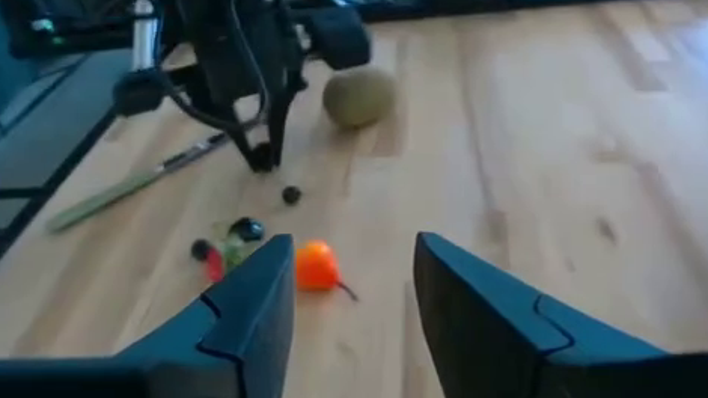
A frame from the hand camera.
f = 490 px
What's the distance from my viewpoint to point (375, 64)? 53.6 cm
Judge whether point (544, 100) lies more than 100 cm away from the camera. No
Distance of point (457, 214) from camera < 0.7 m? Yes
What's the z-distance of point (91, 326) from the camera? 31.2 cm
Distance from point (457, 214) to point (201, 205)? 19.9 cm
